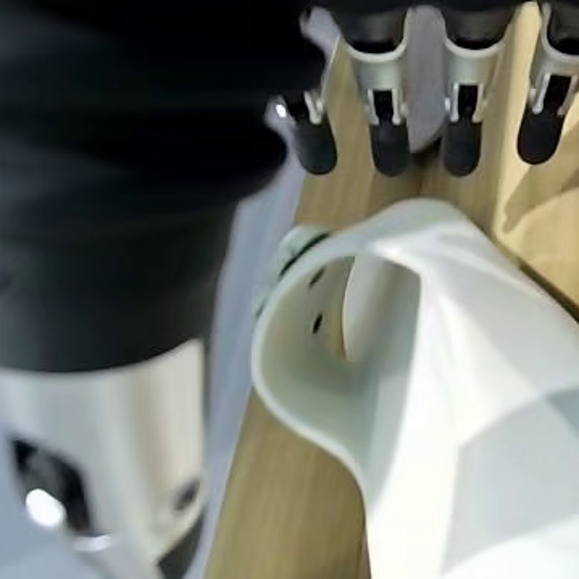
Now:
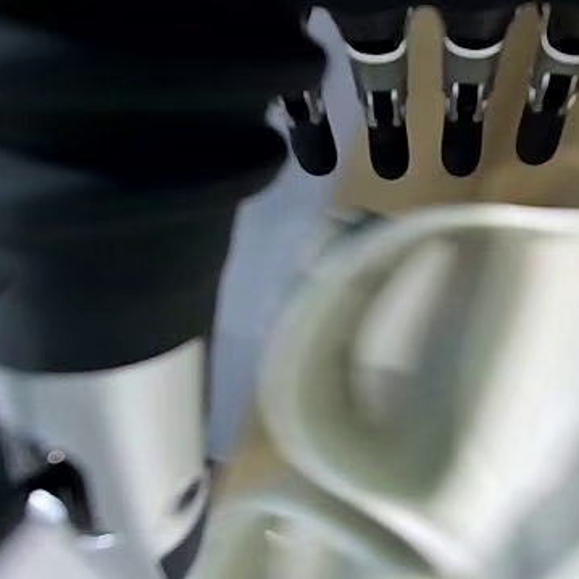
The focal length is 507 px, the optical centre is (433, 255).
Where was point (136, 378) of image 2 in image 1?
on the gripper
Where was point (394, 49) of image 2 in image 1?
on the gripper
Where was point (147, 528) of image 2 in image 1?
on the gripper
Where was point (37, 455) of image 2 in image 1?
on the gripper
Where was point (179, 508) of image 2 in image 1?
on the gripper
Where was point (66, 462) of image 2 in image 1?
on the gripper
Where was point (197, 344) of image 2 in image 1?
on the gripper
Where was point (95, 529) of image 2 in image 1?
on the gripper
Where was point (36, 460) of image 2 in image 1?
on the gripper
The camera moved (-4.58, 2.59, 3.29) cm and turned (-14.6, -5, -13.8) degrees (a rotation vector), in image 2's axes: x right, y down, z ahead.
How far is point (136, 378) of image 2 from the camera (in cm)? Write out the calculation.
In image 1: it moves with the camera, so can't triangulate
Estimated depth ≈ 6.7 cm
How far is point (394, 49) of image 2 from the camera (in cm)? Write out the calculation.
In image 1: it moves with the camera, so can't triangulate
Estimated depth ≈ 11.6 cm
